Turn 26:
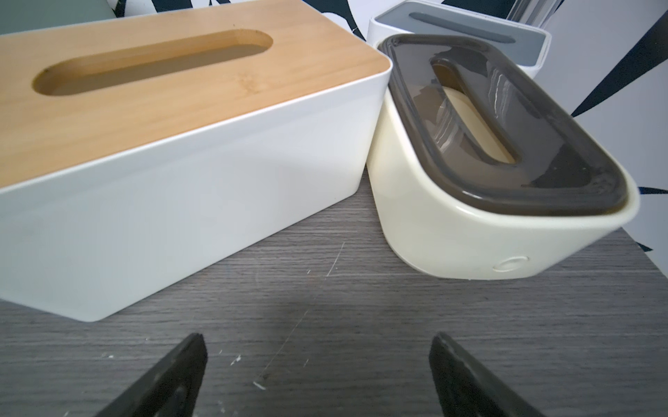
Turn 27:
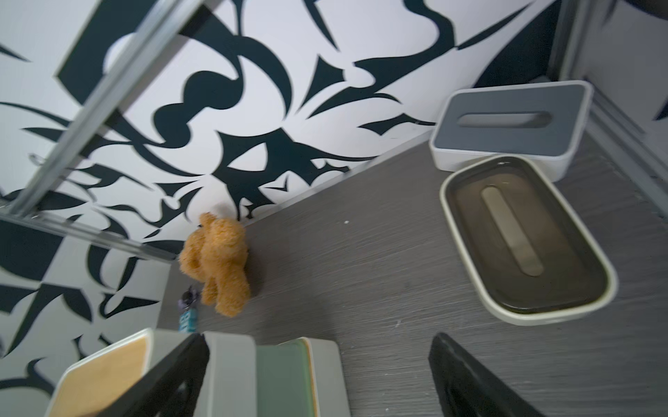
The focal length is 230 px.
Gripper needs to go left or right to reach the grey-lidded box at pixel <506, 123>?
For the grey-lidded box at pixel <506, 123>, it's right.

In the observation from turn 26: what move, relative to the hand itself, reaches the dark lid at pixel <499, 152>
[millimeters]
Estimate: 98 millimetres right, 57 millimetres up and 68 millimetres forward.

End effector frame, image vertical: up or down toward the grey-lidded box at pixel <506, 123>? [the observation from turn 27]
Shift up.

